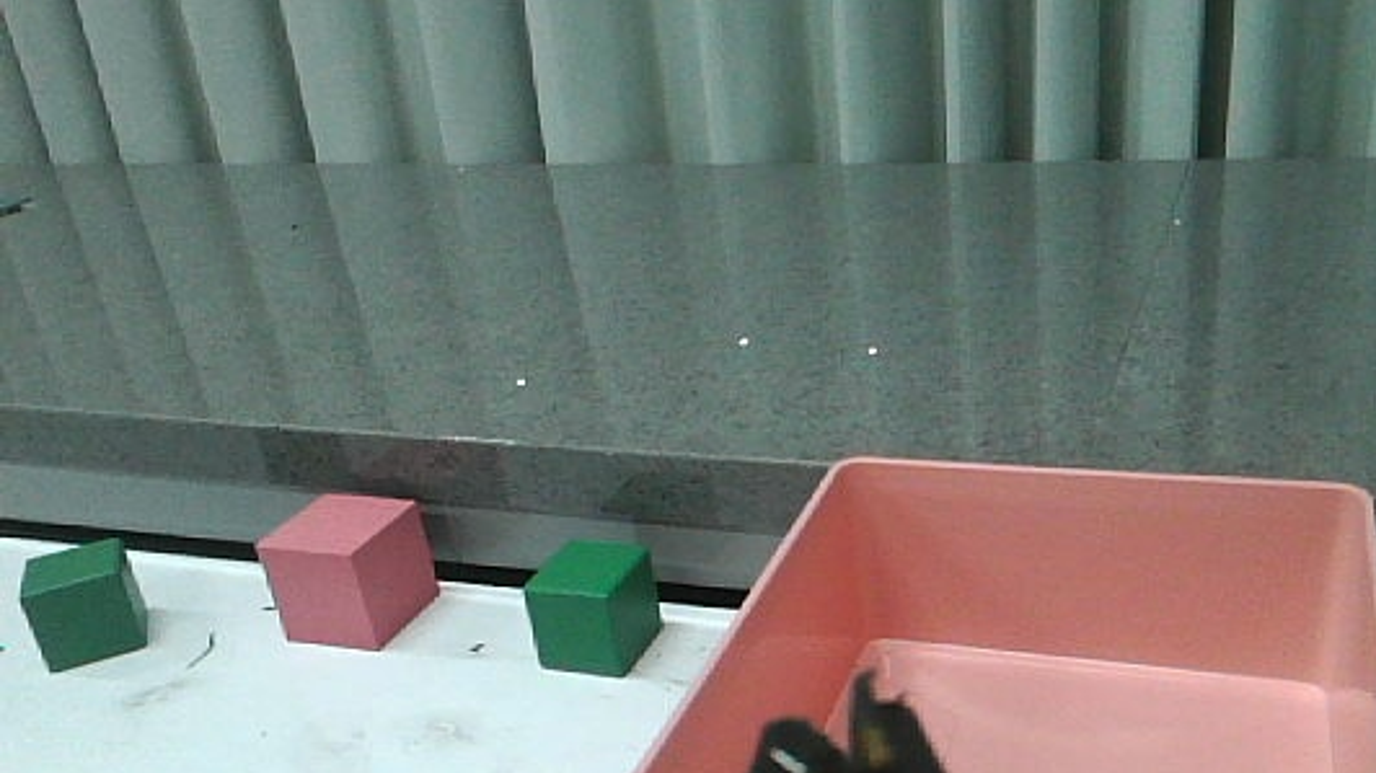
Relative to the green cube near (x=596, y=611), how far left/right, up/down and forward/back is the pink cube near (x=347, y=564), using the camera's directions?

Left by 0.134 metres, up by 0.020 metres, forward by 0.036 metres.

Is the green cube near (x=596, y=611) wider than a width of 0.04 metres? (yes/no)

Yes.

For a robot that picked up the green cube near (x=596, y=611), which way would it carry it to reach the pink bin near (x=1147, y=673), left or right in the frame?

Right.

